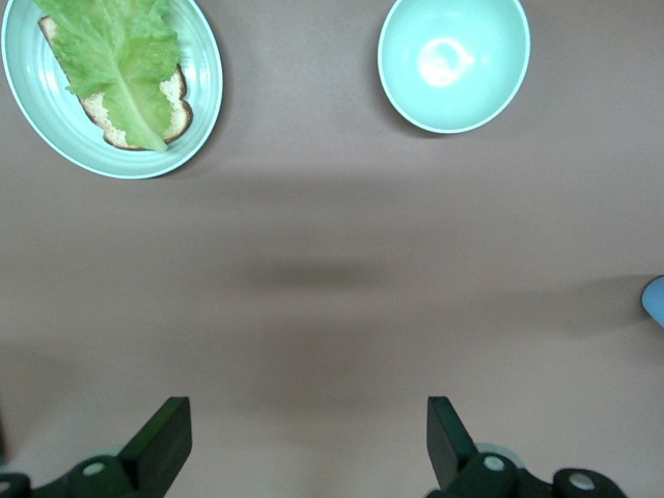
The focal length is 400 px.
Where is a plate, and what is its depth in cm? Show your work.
Pixel: (452, 56)
Edge pixels: (379, 66), (526, 66)
Apparent size = 526 - 379 = 147 px
Physical size ≈ 13.3 cm
Depth = focal length * physical size / apparent size = 400 * 13.3 / 147 = 36.2 cm
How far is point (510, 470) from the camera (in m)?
0.10
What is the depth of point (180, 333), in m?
0.49
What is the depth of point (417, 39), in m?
0.39
